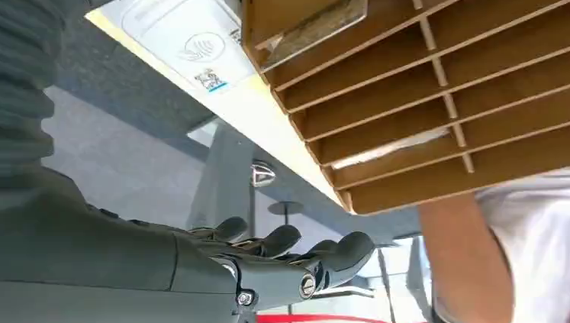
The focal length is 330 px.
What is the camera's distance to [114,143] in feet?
5.684

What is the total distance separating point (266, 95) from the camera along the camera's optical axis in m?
0.357

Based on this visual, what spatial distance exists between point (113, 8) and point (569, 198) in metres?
0.833

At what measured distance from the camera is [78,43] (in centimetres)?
118.8

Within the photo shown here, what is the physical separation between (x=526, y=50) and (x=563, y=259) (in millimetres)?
626

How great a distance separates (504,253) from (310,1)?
634mm

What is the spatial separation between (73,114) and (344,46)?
1669 mm

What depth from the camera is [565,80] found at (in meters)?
0.199

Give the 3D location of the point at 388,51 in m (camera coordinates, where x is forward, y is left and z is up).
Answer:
(0.214, -0.066, 0.070)

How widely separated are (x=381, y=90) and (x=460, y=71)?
49 millimetres

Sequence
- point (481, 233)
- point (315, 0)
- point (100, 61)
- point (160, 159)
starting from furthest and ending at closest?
point (160, 159) → point (100, 61) → point (481, 233) → point (315, 0)

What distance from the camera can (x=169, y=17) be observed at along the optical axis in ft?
0.768

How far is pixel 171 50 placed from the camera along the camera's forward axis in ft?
0.847

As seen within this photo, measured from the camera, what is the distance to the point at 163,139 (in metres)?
1.741

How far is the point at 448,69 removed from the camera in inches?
8.47

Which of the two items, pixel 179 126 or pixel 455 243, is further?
pixel 179 126

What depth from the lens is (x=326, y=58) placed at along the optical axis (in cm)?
21.2

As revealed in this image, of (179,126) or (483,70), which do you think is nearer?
(483,70)

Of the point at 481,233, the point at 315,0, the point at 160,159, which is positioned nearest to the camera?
the point at 315,0

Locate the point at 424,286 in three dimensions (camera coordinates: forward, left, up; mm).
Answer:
(3197, -1342, -1208)

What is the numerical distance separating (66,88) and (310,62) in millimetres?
1524

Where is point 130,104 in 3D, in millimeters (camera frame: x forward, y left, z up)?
(1496, 716, 261)
